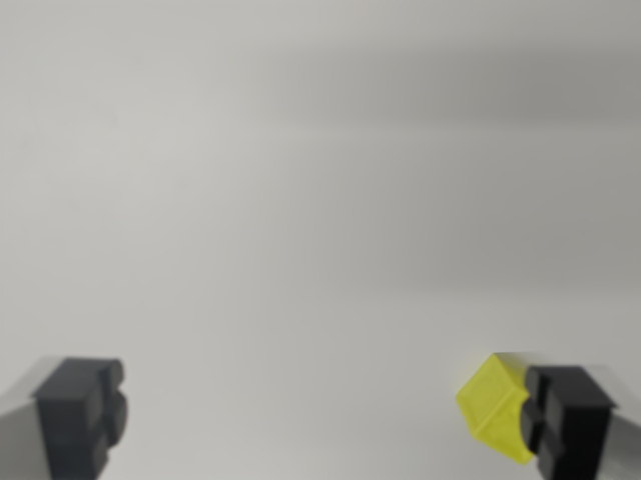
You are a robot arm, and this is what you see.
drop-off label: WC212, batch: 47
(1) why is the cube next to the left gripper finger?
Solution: It isn't, the cube is next to the right finger.
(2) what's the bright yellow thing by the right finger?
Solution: a cube
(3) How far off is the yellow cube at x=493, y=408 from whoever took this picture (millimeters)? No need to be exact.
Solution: 399
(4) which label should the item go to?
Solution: WC212
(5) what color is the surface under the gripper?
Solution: It's a plain light grey.
